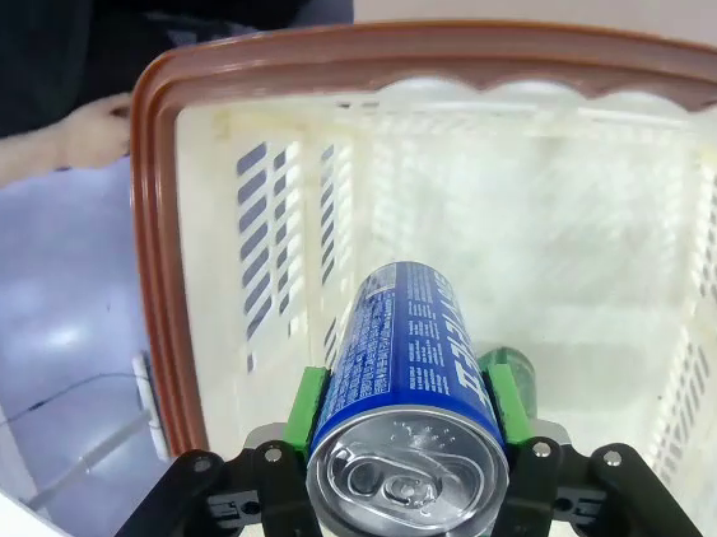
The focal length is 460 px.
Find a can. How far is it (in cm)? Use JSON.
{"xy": [406, 470], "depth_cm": 10.3}
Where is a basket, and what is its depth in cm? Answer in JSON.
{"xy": [582, 173], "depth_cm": 27.3}
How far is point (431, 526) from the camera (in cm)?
10.3
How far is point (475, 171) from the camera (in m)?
0.292
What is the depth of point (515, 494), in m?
0.084
